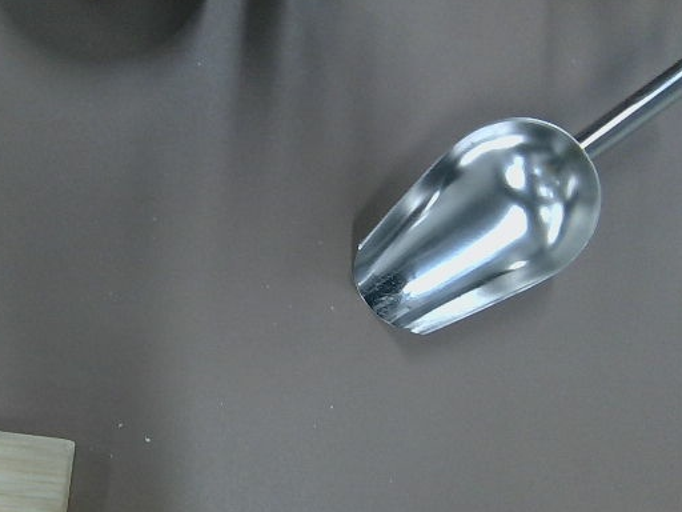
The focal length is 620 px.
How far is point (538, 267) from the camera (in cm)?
37.1
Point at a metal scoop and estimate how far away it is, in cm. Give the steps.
Location: (504, 211)
Endpoints: (496, 123), (566, 264)
Size in the image = sqrt((566 - 496)^2 + (264 - 123)^2) = 157 px
Real size: about 9.3 cm
Depth = focal length * real size / size in the image = 620 * 9.3 / 157 = 36.7 cm
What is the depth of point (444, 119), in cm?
39.7
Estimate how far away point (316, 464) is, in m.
0.40
